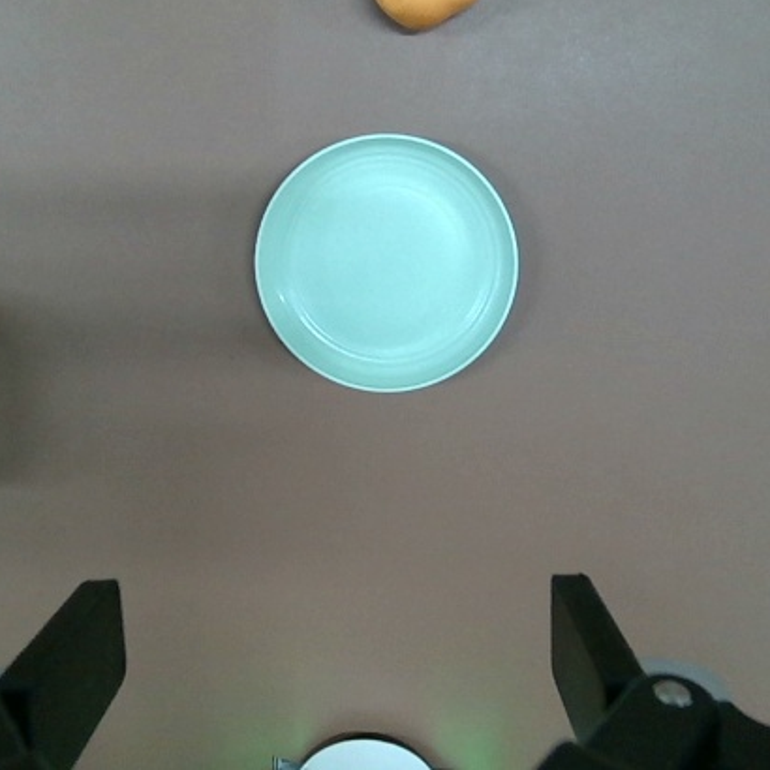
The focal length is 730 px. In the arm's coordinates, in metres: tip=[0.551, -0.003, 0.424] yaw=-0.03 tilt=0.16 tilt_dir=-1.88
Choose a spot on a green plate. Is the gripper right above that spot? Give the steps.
Green plate: at (387, 252)
Where the gripper would land: (402, 240)
Error right in the image ≈ -0.012 m
Error up in the image ≈ -0.009 m
Image right, in the arm's axes = (cos(yaw), sin(yaw)) = (cos(-0.03), sin(-0.03)) = (1.000, -0.030)
Image up, in the arm's axes = (-sin(yaw), cos(yaw)) = (0.030, 1.000)
Move = error right × image right + error up × image up = -0.012 × (1.000, -0.030) + (-0.009) × (0.030, 1.000) = (-0.012, -0.009) m
Target = tip + move = (0.551, -0.003) + (-0.012, -0.009) = (0.539, -0.012) m
Length of the move = √((-0.012)² + (-0.009)²) = 0.015 m
Lined up (within 0.02 m)? 0.015 < 0.02, so yes
